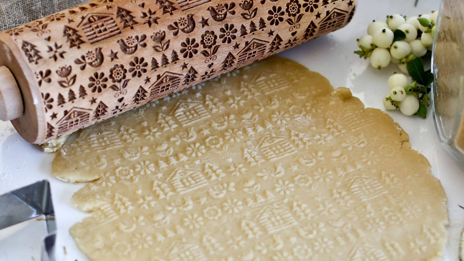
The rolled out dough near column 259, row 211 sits 22.0 inches from the camera.
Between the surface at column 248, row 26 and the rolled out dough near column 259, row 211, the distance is 4.9 inches.
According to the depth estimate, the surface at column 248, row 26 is 23.9 inches from the camera.
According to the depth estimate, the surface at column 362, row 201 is 22.1 inches from the camera.
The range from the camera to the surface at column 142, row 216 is 22.0 inches.
